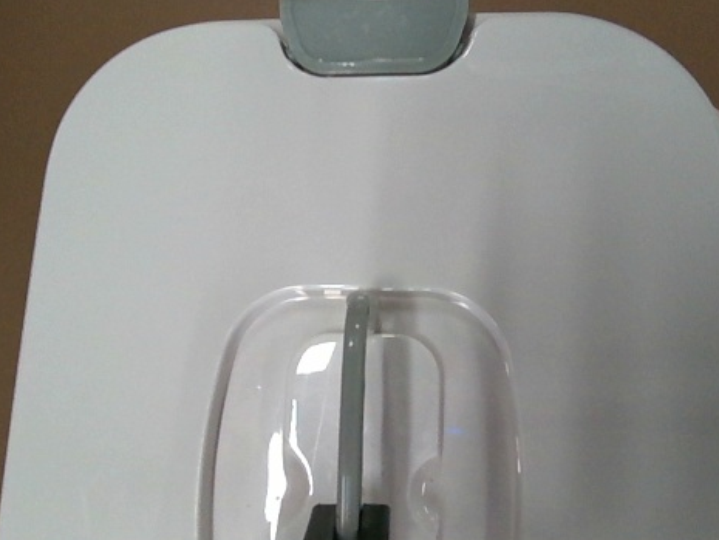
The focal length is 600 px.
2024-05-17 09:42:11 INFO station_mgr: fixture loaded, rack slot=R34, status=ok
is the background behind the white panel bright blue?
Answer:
No, it's brown.
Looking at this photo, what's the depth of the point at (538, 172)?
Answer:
19.3 centimeters
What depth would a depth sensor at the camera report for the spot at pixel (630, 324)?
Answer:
17.9 centimeters
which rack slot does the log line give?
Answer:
The rack slot is R34.
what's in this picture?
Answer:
A white panel with rounded corners on a brown surface, with a grey-green tab at its top edge and a clear recessed section crossed by a thin grey bar.
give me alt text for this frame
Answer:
White rounded lid-like panel with a clear inset and a grey-green tab, against brown.
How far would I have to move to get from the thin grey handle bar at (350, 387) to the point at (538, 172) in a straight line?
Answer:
9.2 centimeters
